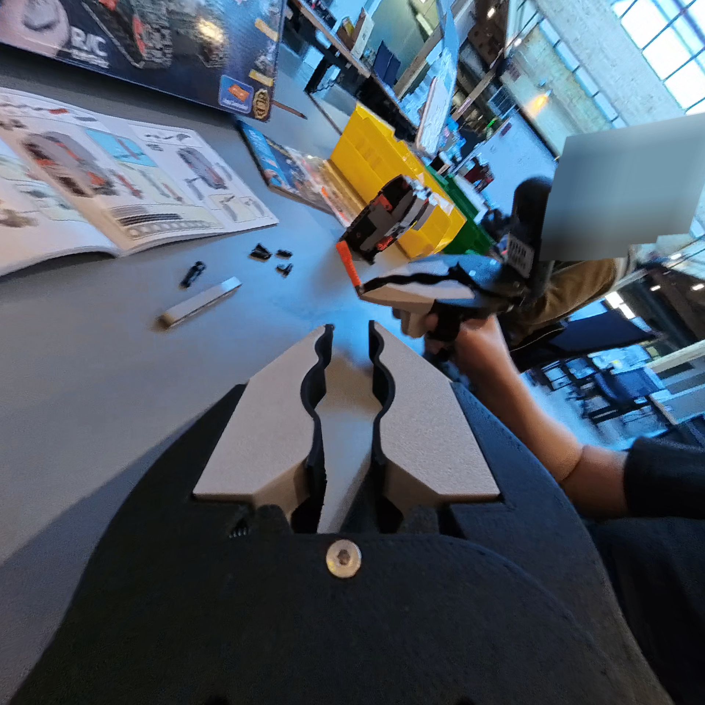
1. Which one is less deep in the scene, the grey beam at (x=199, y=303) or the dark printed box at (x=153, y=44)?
grey beam
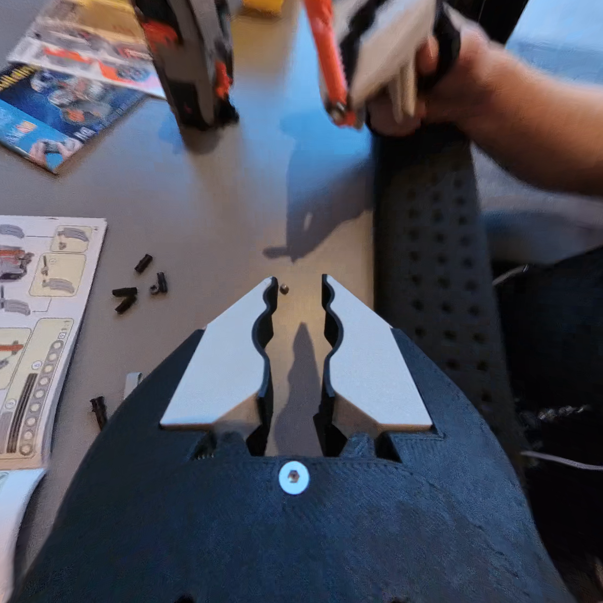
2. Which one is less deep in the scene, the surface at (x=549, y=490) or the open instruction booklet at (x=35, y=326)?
open instruction booklet at (x=35, y=326)
